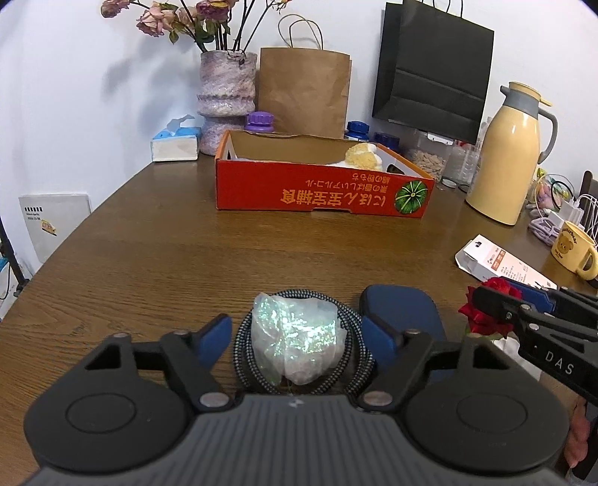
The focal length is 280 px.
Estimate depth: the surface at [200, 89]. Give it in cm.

49

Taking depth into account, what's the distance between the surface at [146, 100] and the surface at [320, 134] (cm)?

47

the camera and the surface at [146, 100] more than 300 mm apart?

yes

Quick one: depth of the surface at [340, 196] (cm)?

38

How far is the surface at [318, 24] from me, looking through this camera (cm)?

50

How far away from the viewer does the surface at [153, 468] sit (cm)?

3

